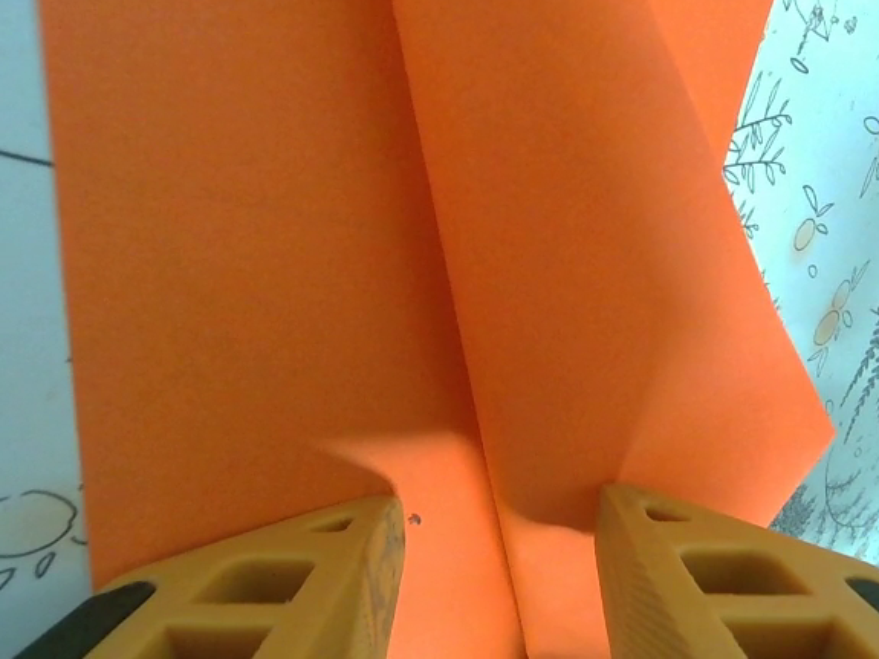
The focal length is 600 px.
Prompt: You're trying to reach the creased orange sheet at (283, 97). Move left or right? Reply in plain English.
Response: The answer is left.

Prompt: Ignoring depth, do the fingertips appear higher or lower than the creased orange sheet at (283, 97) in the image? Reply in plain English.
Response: In the image, the fingertips appear lower than the creased orange sheet at (283, 97).

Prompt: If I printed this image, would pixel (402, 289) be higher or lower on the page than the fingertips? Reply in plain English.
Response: In the image, pixel (402, 289) appears higher than the fingertips.

